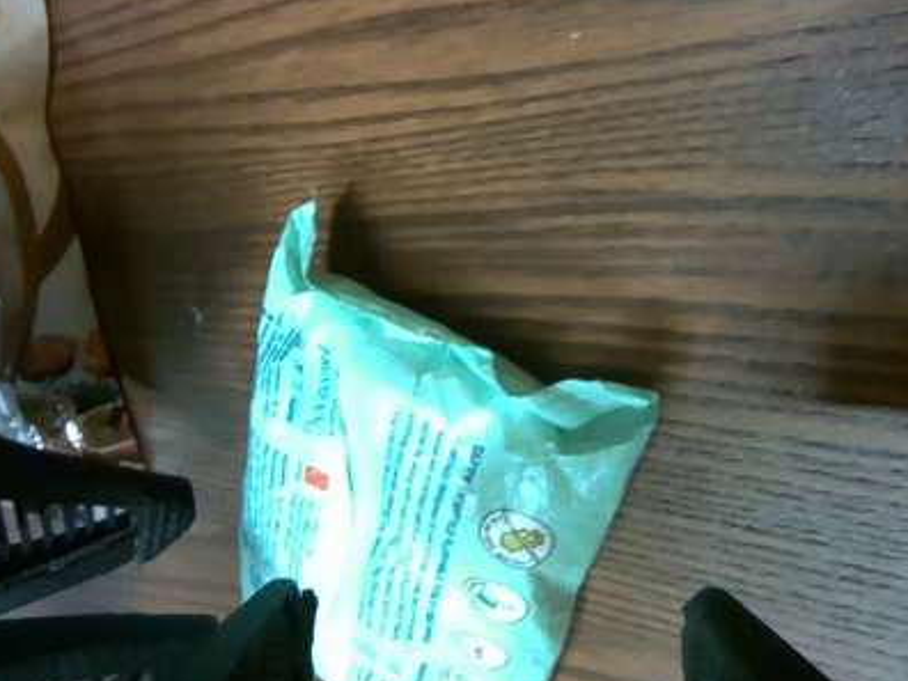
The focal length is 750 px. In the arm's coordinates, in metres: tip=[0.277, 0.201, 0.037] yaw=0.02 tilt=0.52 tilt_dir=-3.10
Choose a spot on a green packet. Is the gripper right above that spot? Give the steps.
Green packet: pixel (439, 466)
Where the gripper would land: (612, 497)
Gap right in the image ≈ -0.026 m
Gap up in the image ≈ 0.003 m
Image right, in the arm's axes = (cos(yaw), sin(yaw)) = (cos(0.02), sin(0.02)) = (1.000, 0.020)
Image up, in the arm's axes = (-sin(yaw), cos(yaw)) = (-0.020, 1.000)
Move = gap right * image right + gap up * image up = -0.026 * (1.000, 0.020) + 0.003 * (-0.020, 1.000) = (-0.026, 0.002) m
Goal = tip + move = (0.277, 0.201) + (-0.026, 0.002) = (0.251, 0.203) m
Distance to move = sqrt((-0.026)^2 + 0.002^2) = 0.026 m
Lined up (within 0.02 m)? 0.026 >= 0.02, so no
